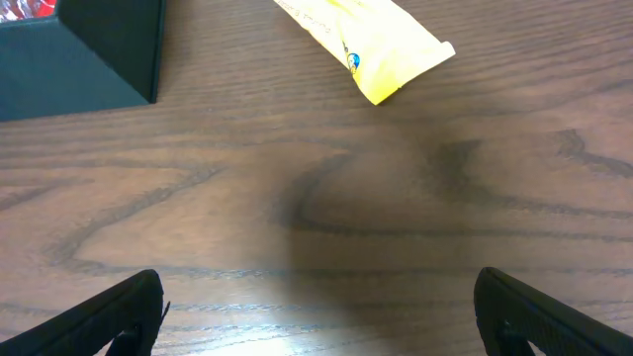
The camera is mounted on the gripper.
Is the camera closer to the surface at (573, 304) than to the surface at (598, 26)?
Yes.
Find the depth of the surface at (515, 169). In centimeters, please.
It's roughly 18.6 cm from the lens.
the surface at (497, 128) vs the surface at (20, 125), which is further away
Looks like the surface at (20, 125).
